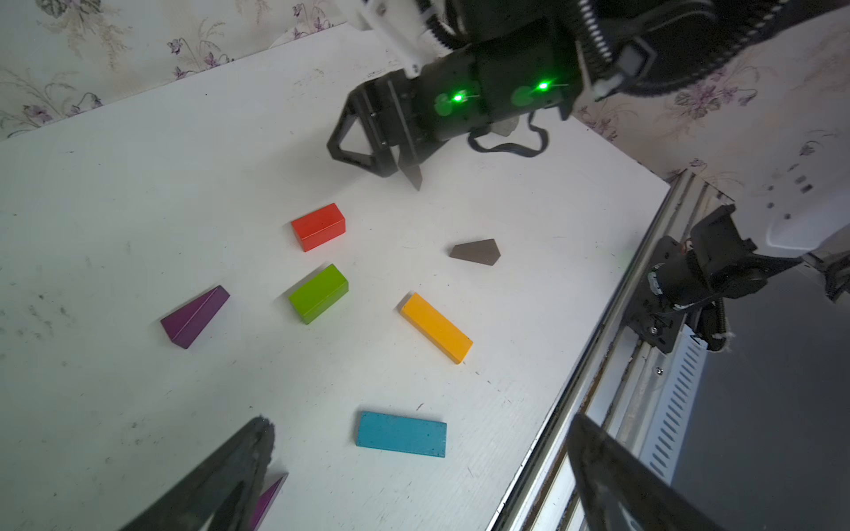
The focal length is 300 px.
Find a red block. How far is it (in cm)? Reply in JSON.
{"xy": [320, 225], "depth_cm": 37.4}
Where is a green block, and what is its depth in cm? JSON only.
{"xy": [314, 297], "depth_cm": 33.2}
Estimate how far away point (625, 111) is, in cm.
63.7
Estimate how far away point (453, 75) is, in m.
0.21
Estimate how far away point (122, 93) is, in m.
0.45
